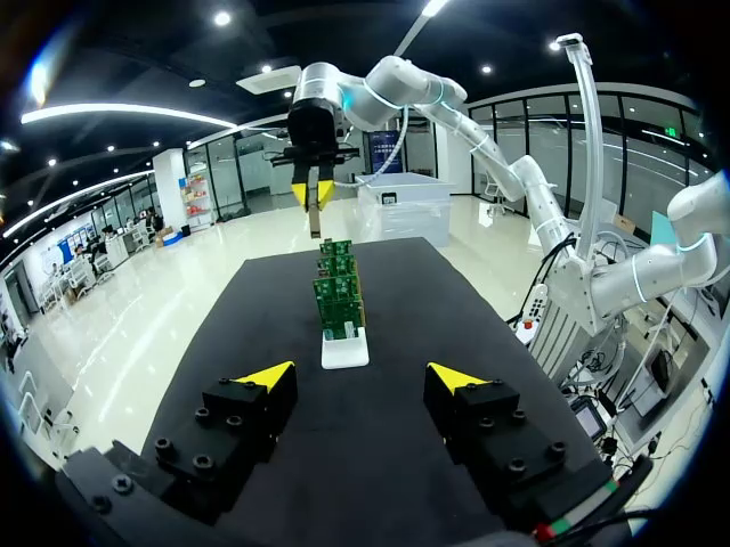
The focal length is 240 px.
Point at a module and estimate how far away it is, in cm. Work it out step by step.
Location: (338, 293)
Endpoints: (315, 292), (359, 285)
Apparent size = sqrt((359 - 315)**2 + (292 - 285)**2) = 45 px
True size ~ 6.6 cm
Distance = focal length * true size / apparent size = 240 * 6.6 / 45 = 35.2 cm
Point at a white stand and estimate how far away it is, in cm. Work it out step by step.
Location: (348, 352)
Endpoints: (322, 351), (366, 346)
Apparent size = sqrt((366 - 322)**2 + (351 - 346)**2) = 44 px
True size ~ 7.9 cm
Distance = focal length * true size / apparent size = 240 * 7.9 / 44 = 43.1 cm
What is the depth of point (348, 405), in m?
0.312
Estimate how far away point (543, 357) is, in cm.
62.6
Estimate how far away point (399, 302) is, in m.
0.537
